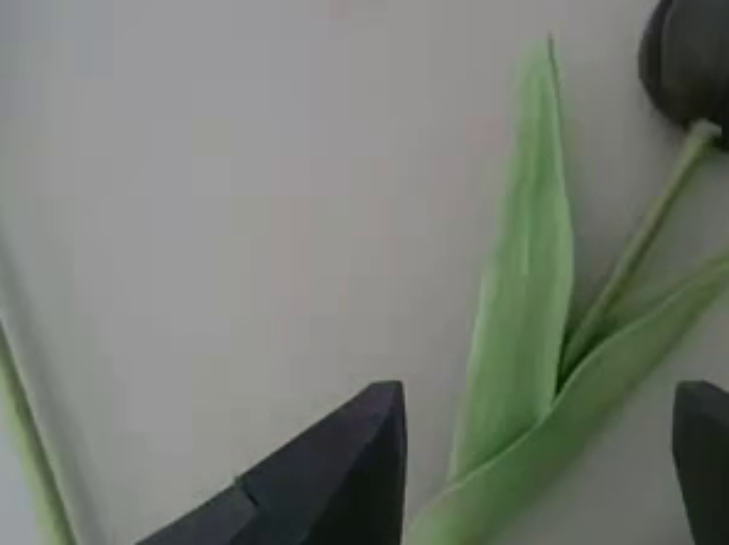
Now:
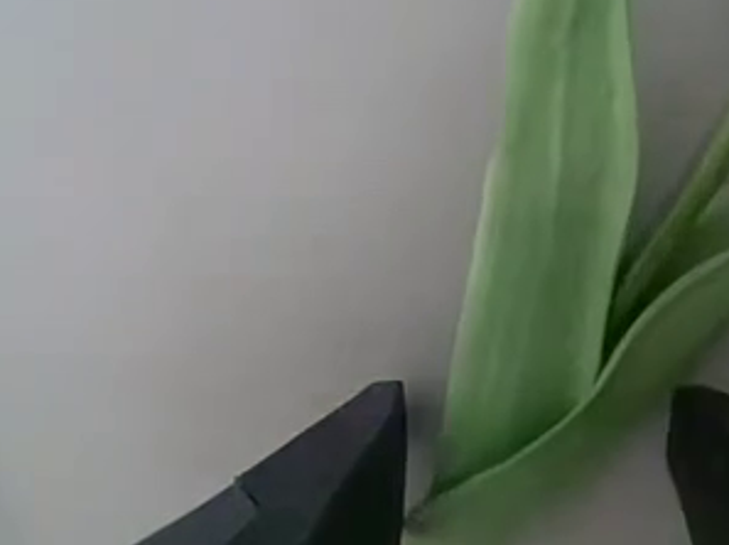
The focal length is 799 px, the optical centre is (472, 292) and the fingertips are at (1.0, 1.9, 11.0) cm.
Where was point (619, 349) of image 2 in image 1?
[567, 384]
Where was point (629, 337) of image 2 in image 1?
[573, 376]
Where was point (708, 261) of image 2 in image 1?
[622, 330]
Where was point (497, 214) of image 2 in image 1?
[489, 297]
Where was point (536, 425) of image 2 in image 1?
[513, 433]
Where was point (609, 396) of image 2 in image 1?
[562, 418]
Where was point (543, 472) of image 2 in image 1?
[520, 470]
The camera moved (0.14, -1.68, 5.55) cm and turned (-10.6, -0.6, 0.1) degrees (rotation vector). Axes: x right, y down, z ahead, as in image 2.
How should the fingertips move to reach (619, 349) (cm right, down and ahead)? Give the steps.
In image 1: (567, 384)
Lens distortion: small
With the camera's turn undone = (567, 384) rotated by (10.6, 0.6, -0.1) degrees = (575, 236)
Disparity in y = 236 - 349 = -113 px
Pixels from centre = 236 - 292 = -56 px
Depth = (focal length * move down - pixels from centre * move ahead) / disparity = (799 * (-1.68) - (-56) * 5.55) / (-113) = (-1342.32 - (-310.8)) / (-113) = -1031.52 / (-113) = 9.1 cm
Right of the camera = (x - centre x) * depth / focal length = (619 - 472) * 9.1 / 799 = 1.7 cm
Down from the camera = (y - centre y) * depth / focal length = (349 - 292) * 9.1 / 799 = 0.6 cm
Offset = (right, down, depth) - fingertips = (1.7, 0.6, 9.1) - (1.0, 1.9, 11.0) = (0.7, -1.3, -1.9) cm
Would the fingertips close on that exact spot? maybe
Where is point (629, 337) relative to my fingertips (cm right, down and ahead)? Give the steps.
In image 1: (573, 376)
Lens distortion: small
With the camera's turn undone = (573, 376) rotated by (10.6, 0.6, -0.1) degrees = (581, 228)
Disparity in y = 228 - 337 = -109 px
Pixels from centre = 228 - 292 = -64 px
Depth = (focal length * move down - pixels from centre * move ahead) / disparity = (799 * (-1.68) - (-64) * 5.55) / (-109) = (-1342.32 - (-355.2)) / (-109) = -987.12 / (-109) = 9.1 cm
Right of the camera = (x - centre x) * depth / focal length = (629 - 472) * 9.1 / 799 = 1.8 cm
Down from the camera = (y - centre y) * depth / focal length = (337 - 292) * 9.1 / 799 = 0.5 cm
Offset = (right, down, depth) - fingertips = (1.8, 0.5, 9.1) - (1.0, 1.9, 11.0) = (0.8, -1.4, -1.9) cm
Would the fingertips close on that exact spot? no
